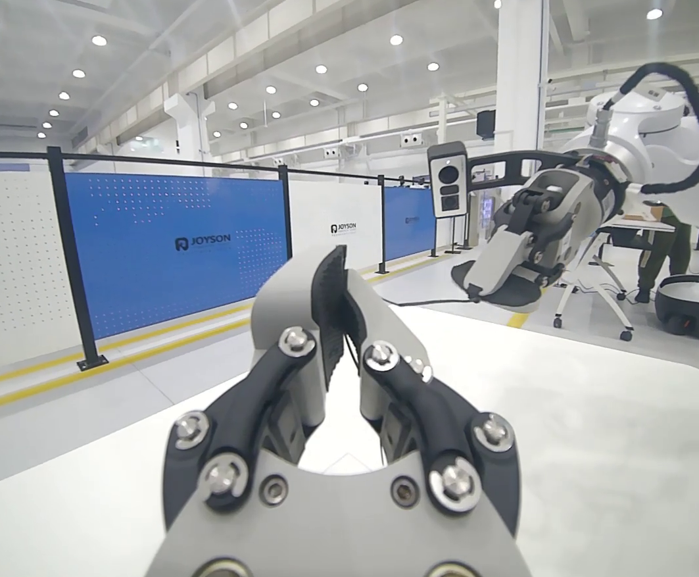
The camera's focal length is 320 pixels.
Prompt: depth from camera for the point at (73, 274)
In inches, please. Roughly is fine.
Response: 60 inches

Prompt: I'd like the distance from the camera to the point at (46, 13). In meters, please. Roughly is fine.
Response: 3.00 meters

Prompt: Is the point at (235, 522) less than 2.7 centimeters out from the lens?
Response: nope

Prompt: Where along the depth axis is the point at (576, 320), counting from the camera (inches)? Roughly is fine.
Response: 83 inches

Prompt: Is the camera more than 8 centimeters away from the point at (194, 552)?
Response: nope

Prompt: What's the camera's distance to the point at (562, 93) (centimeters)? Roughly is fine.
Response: 410 centimeters

